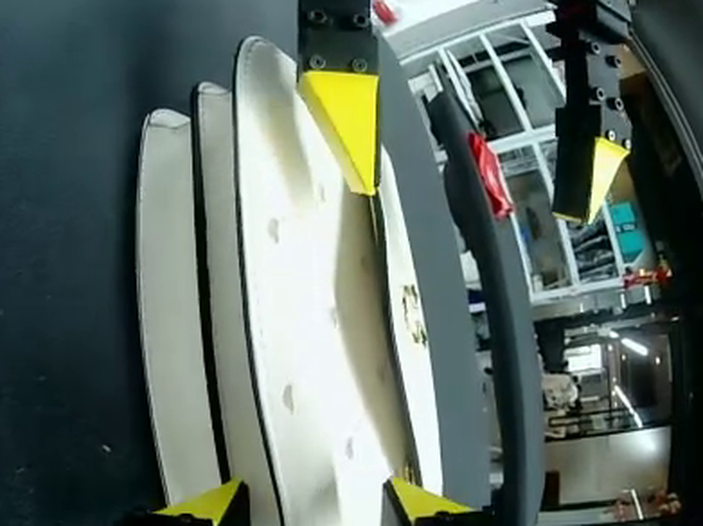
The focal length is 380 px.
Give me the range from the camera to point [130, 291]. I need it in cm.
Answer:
11.9 cm
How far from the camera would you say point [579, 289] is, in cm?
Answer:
226.8 cm
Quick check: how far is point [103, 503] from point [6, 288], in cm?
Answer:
7.6 cm
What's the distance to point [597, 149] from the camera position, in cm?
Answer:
12.2 cm
